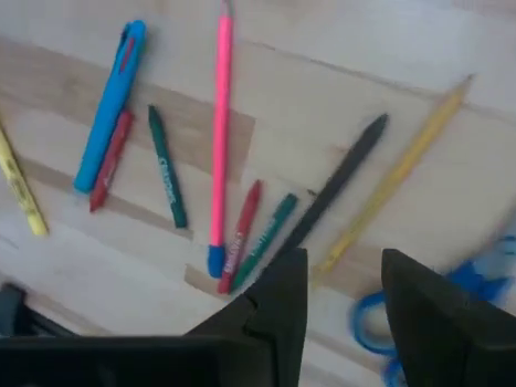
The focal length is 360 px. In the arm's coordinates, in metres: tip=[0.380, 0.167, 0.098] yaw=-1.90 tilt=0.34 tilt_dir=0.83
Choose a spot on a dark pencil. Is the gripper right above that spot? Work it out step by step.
Dark pencil: pixel (330, 199)
Going straight down, the gripper lands at: (386, 193)
Error right in the image: about -0.033 m
Error up in the image: about -0.006 m
Image right, in the arm's axes = (cos(yaw), sin(yaw)) = (cos(-1.90), sin(-1.90)) = (-0.323, -0.946)
Image up, in the arm's axes = (-sin(yaw), cos(yaw)) = (0.946, -0.323)
Move = error right * image right + error up * image up = -0.033 * (-0.323, -0.946) + (-0.006) * (0.946, -0.323) = (0.005, 0.033) m
Target = tip + move = (0.380, 0.167) + (0.005, 0.033) = (0.385, 0.200) m
Length of the move = sqrt(0.005^2 + 0.033^2) = 0.033 m
Lined up (within 0.02 m)? 0.033 >= 0.02, so no
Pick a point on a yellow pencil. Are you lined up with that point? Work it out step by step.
Yellow pencil: pixel (400, 176)
Going straight down, the gripper lands at: (386, 193)
Error right in the image: about 0.008 m
Error up in the image: about 0.011 m
Image right, in the arm's axes = (cos(yaw), sin(yaw)) = (cos(-1.90), sin(-1.90)) = (-0.323, -0.946)
Image up, in the arm's axes = (-sin(yaw), cos(yaw)) = (0.946, -0.323)
Move = error right * image right + error up * image up = 0.008 * (-0.323, -0.946) + 0.011 * (0.946, -0.323) = (0.008, -0.011) m
Target = tip + move = (0.380, 0.167) + (0.008, -0.011) = (0.388, 0.156) m
Length of the move = sqrt(0.008^2 + (-0.011)^2) = 0.014 m
Lined up (within 0.02 m)? 0.014 < 0.02, so yes
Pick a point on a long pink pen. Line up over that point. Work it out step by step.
Long pink pen: pixel (222, 132)
Going straight down, the gripper lands at: (386, 193)
Error right in the image: about -0.107 m
Error up in the image: about 0.034 m
Image right, in the arm's axes = (cos(yaw), sin(yaw)) = (cos(-1.90), sin(-1.90)) = (-0.323, -0.946)
Image up, in the arm's axes = (-sin(yaw), cos(yaw)) = (0.946, -0.323)
Move = error right * image right + error up * image up = -0.107 * (-0.323, -0.946) + 0.034 * (0.946, -0.323) = (0.067, 0.090) m
Target = tip + move = (0.380, 0.167) + (0.067, 0.090) = (0.447, 0.257) m
Length of the move = sqrt(0.067^2 + 0.090^2) = 0.112 m
Lined up before moving (within 0.02 m)? 0.112 >= 0.02, so no
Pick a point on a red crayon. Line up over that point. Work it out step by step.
Red crayon: pixel (242, 231)
Going straight down, the gripper lands at: (386, 193)
Error right in the image: about -0.094 m
Error up in the image: about -0.032 m
Image right, in the arm's axes = (cos(yaw), sin(yaw)) = (cos(-1.90), sin(-1.90)) = (-0.323, -0.946)
Image up, in the arm's axes = (-sin(yaw), cos(yaw)) = (0.946, -0.323)
Move = error right * image right + error up * image up = -0.094 * (-0.323, -0.946) + (-0.032) * (0.946, -0.323) = (0.000, 0.099) m
Target = tip + move = (0.380, 0.167) + (0.000, 0.099) = (0.380, 0.266) m
Length of the move = sqrt(0.000^2 + 0.099^2) = 0.099 m
Lined up before moving (within 0.02 m)? 0.099 >= 0.02, so no
